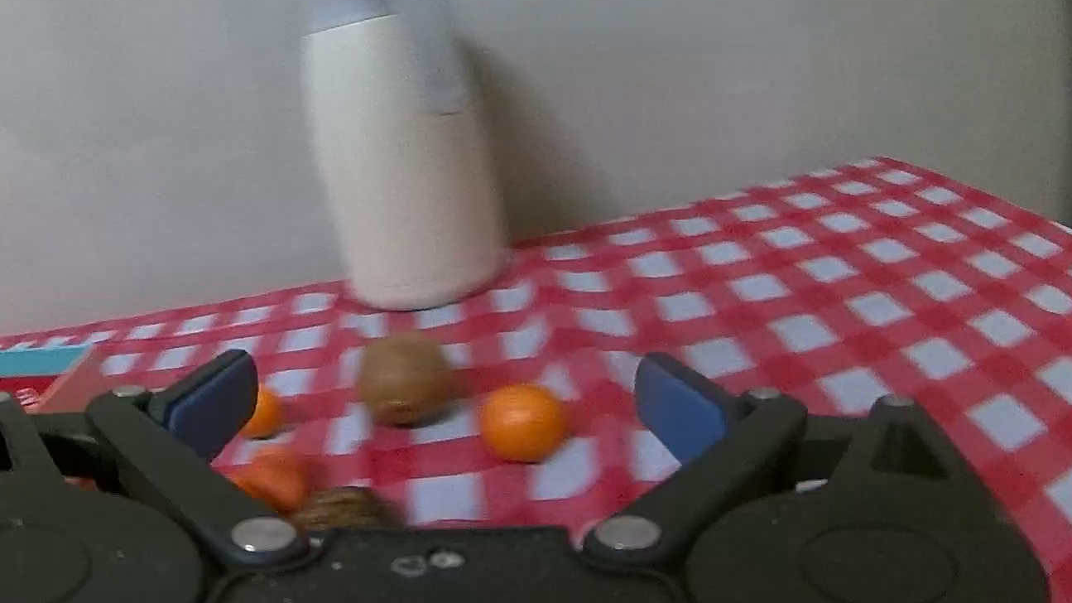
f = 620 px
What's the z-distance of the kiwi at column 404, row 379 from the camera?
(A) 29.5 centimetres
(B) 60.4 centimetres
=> (A) 29.5 centimetres
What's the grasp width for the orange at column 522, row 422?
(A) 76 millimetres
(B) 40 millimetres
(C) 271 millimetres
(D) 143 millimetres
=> (B) 40 millimetres
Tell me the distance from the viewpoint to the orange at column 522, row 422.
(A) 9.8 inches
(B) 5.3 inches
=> (A) 9.8 inches
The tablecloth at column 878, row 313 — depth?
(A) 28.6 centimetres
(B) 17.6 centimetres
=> (A) 28.6 centimetres
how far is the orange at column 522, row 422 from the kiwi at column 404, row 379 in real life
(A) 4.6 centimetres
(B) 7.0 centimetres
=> (B) 7.0 centimetres
